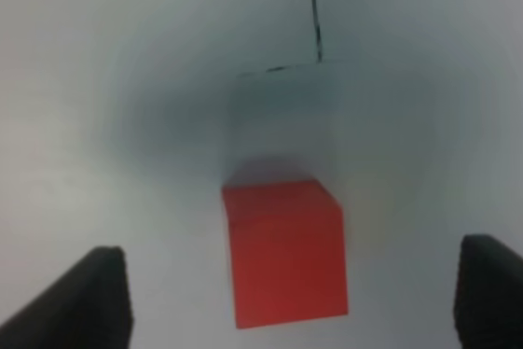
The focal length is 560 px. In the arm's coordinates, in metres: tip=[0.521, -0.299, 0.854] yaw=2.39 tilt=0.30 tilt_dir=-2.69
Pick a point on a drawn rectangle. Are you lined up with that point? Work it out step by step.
Drawn rectangle: at (316, 55)
Going straight down, the gripper lands at: (245, 173)
Error right in the image ≈ 0.028 m
Error up in the image ≈ 0.047 m
Image right, in the arm's axes = (cos(yaw), sin(yaw)) = (cos(2.39), sin(2.39)) = (-0.731, 0.683)
Image up, in the arm's axes = (-sin(yaw), cos(yaw)) = (-0.683, -0.731)
Move = error right × image right + error up × image up = 0.028 × (-0.731, 0.683) + 0.047 × (-0.683, -0.731) = (-0.053, -0.015) m
Goal = tip + move = (0.521, -0.299) + (-0.053, -0.015) = (0.468, -0.314) m
Length of the move = √((-0.053)² + (-0.015)²) = 0.055 m
Lined up (within 0.02 m)? 0.055 ≥ 0.02, so no
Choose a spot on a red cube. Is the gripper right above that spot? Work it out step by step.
Red cube: at (287, 250)
Going straight down, the gripper lands at: (245, 173)
Error right in the image ≈ 0.011 m
Error up in the image ≈ -0.020 m
Image right, in the arm's axes = (cos(yaw), sin(yaw)) = (cos(2.39), sin(2.39)) = (-0.731, 0.683)
Image up, in the arm's axes = (-sin(yaw), cos(yaw)) = (-0.683, -0.731)
Move = error right × image right + error up × image up = 0.011 × (-0.731, 0.683) + (-0.020) × (-0.683, -0.731) = (0.006, 0.022) m
Goal = tip + move = (0.521, -0.299) + (0.006, 0.022) = (0.527, -0.277) m
Length of the move = √(0.006² + 0.022²) = 0.023 m
Lined up (within 0.02 m)? 0.023 ≥ 0.02, so no
